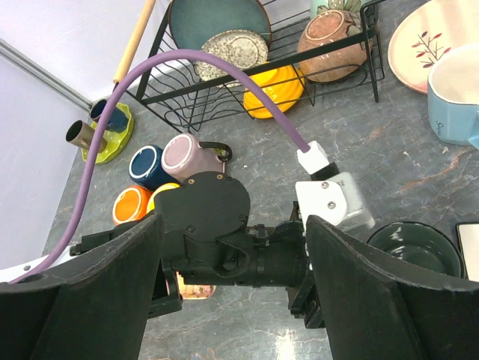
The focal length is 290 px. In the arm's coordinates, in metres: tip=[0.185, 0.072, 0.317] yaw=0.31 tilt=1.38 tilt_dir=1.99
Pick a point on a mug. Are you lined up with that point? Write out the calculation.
Mug: pixel (453, 79)
Going straight down, the gripper lands at: (350, 290)
Error right in the picture ≈ 0.171 m
Error up in the picture ≈ 0.210 m
Picture right, in the arm's axes = (cos(yaw), sin(yaw)) = (cos(0.31), sin(0.31)) = (0.952, 0.305)
Picture up, in the arm's axes = (-sin(yaw), cos(yaw)) = (-0.305, 0.952)
Move = error right × picture right + error up × picture up = 0.171 × (0.952, 0.305) + 0.210 × (-0.305, 0.952) = (0.099, 0.252) m
Target = tip + move = (0.185, 0.072) + (0.099, 0.252) = (0.284, 0.324) m
Distance to move = √(0.099² + 0.252²) = 0.271 m
Lined up (within 0.02 m)? 0.271 ≥ 0.02, so no
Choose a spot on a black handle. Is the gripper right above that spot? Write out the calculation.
Black handle: pixel (205, 144)
Going straight down, the gripper lands at: (350, 290)
Error right in the picture ≈ -0.188 m
Error up in the picture ≈ 0.247 m
Picture right, in the arm's axes = (cos(yaw), sin(yaw)) = (cos(0.31), sin(0.31)) = (0.952, 0.305)
Picture up, in the arm's axes = (-sin(yaw), cos(yaw)) = (-0.305, 0.952)
Move = error right × picture right + error up × picture up = -0.188 × (0.952, 0.305) + 0.247 × (-0.305, 0.952) = (-0.254, 0.178) m
Target = tip + move = (0.185, 0.072) + (-0.254, 0.178) = (-0.069, 0.250) m
Distance to move = √((-0.254)² + 0.178²) = 0.310 m
Lined up (within 0.02 m)? 0.310 ≥ 0.02, so no
